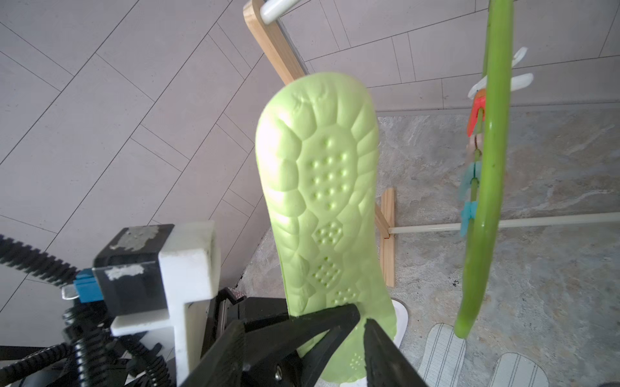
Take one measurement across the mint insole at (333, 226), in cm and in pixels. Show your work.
Actual size ~ 6.2 cm
Edge pixels: (273, 233), (373, 223)
Apparent size = sqrt((373 - 273)**2 + (233 - 223)**2) = 100 px
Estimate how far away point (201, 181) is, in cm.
63.2
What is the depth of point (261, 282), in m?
0.660
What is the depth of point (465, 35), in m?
0.444
